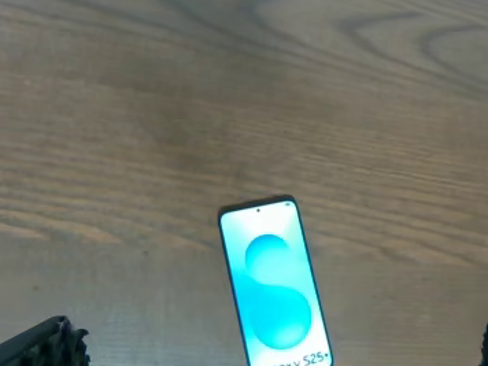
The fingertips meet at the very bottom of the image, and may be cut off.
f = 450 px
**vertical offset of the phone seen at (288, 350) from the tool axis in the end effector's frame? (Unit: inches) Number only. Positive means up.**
-8.8

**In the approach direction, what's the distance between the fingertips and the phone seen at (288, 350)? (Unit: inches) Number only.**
8.6

